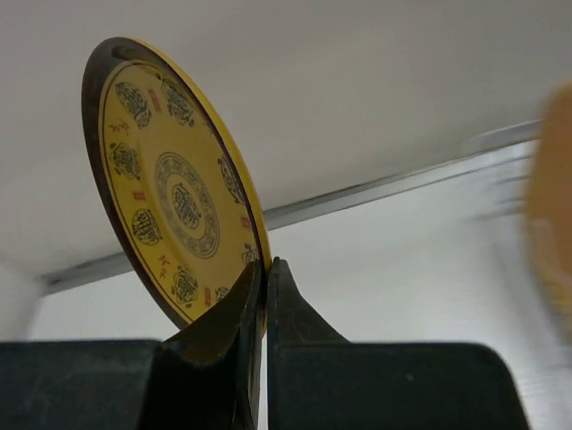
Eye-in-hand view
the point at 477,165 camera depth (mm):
523
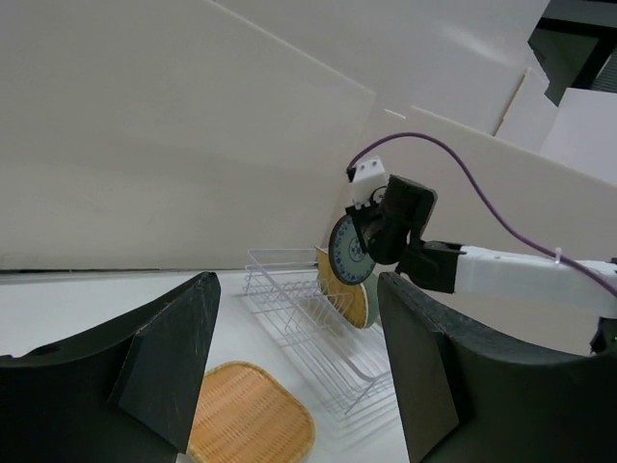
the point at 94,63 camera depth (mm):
610
